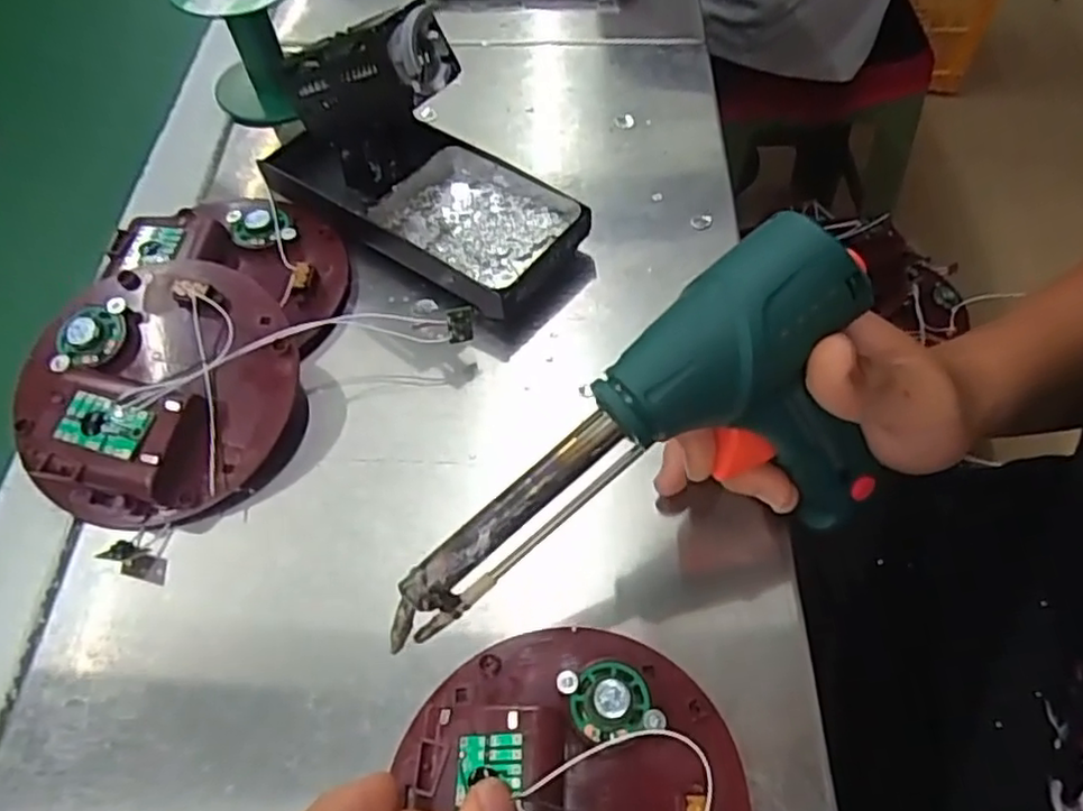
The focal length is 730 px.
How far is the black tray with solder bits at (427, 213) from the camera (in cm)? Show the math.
Edge pixels: (298, 135), (552, 286)
Physical span ≈ 15.6 cm
Span in pixels = sqrt((552 - 298)^2 + (286 - 135)^2) = 295 px
Depth = focal length * physical span / span in pixels = 730 * 15.6 / 295 = 38.6 cm
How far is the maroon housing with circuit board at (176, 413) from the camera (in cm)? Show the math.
Edge pixels: (15, 394), (302, 394)
Physical span ≈ 12.6 cm
Span in pixels = 302 - 15 = 287 px
Depth = focal length * physical span / span in pixels = 730 * 12.6 / 287 = 32.0 cm
